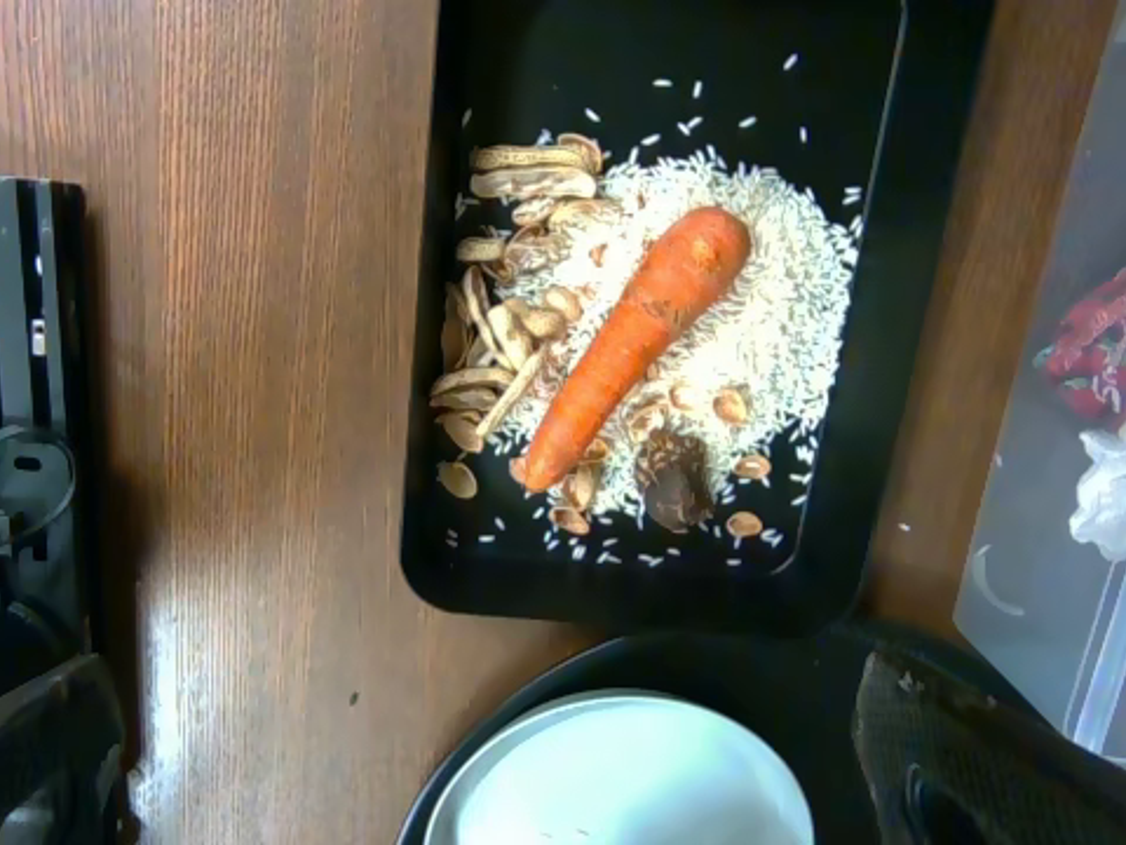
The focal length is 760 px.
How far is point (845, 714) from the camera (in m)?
0.366
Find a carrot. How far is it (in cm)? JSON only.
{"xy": [697, 254], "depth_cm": 29.1}
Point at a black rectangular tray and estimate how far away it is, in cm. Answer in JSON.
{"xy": [543, 59], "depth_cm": 29.9}
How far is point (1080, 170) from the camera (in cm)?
30.9
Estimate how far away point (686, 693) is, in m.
0.362
